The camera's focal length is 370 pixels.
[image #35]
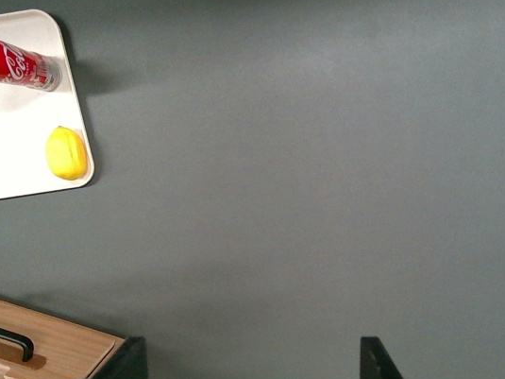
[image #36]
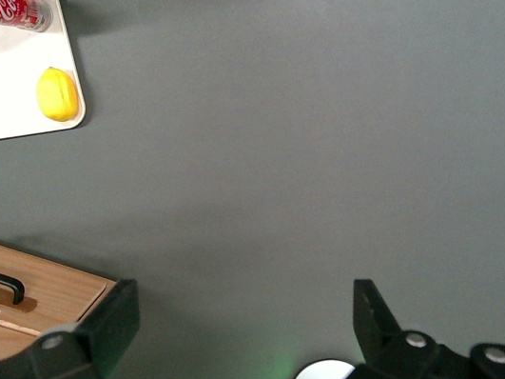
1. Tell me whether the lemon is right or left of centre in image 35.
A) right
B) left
B
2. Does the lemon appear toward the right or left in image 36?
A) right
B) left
B
